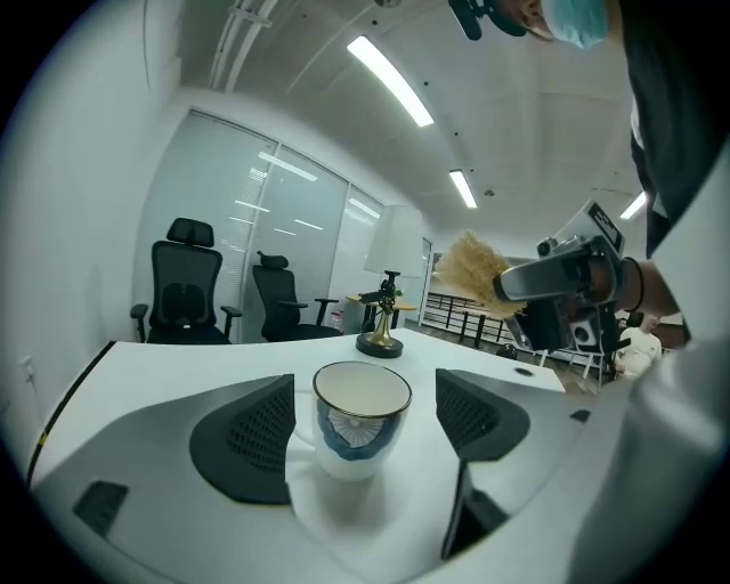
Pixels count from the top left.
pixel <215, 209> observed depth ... 124.1 centimetres.
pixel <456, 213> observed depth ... 415.0 centimetres.
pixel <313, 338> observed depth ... 131.2 centimetres.
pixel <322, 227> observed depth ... 211.3 centimetres.
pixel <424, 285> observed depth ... 458.6 centimetres.
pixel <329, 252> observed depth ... 224.3 centimetres.
